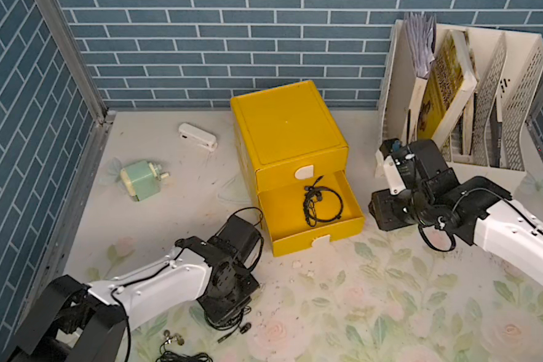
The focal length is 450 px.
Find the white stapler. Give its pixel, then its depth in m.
(206, 140), 1.133 m
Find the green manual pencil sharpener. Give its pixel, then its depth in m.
(142, 180), 1.002 m
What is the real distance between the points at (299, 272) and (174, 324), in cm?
26.4
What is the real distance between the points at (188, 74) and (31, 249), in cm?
54.1
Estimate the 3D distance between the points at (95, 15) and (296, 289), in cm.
76.3
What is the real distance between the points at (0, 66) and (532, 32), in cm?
112.3
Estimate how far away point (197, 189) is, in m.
1.076
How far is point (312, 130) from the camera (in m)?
0.897
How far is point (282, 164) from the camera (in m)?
0.843
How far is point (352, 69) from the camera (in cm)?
116.4
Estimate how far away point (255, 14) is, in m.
1.048
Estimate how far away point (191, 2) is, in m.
1.024
